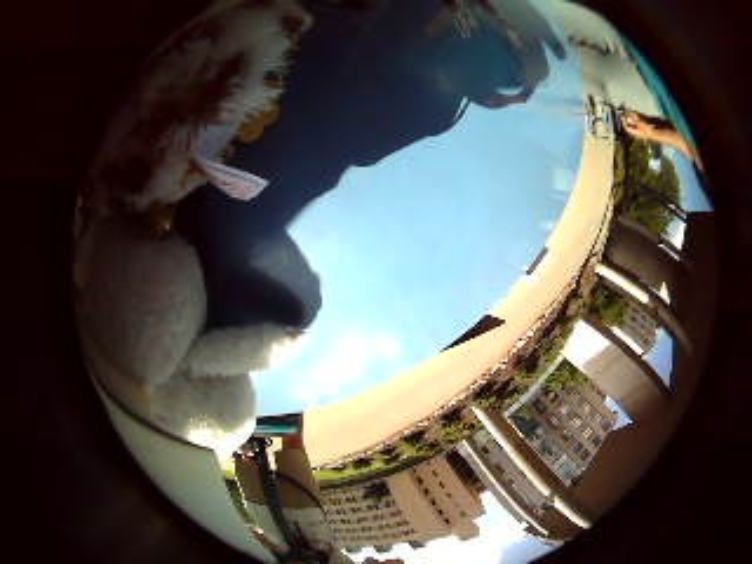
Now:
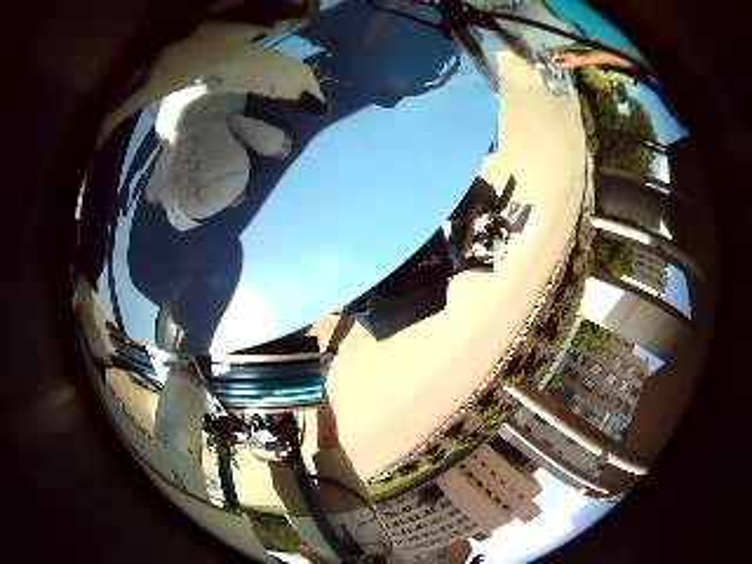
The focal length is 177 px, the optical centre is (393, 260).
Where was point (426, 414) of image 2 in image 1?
[391, 418]
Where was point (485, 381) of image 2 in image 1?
[455, 399]
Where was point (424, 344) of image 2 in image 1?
hidden
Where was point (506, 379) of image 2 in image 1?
[475, 401]
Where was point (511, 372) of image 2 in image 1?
[481, 395]
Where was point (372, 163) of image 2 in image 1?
[409, 271]
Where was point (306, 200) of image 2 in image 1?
hidden
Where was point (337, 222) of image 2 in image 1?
[337, 347]
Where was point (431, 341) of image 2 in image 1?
hidden
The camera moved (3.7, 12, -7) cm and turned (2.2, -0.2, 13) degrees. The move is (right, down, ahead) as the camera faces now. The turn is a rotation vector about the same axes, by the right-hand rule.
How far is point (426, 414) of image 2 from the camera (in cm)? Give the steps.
In image 1: (391, 418)
Lens distortion: too large to triangulate
Depth ≈ 250.4 cm
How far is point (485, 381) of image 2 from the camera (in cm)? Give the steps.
In image 1: (455, 399)
Lens distortion: too large to triangulate
Depth ≈ 332.2 cm
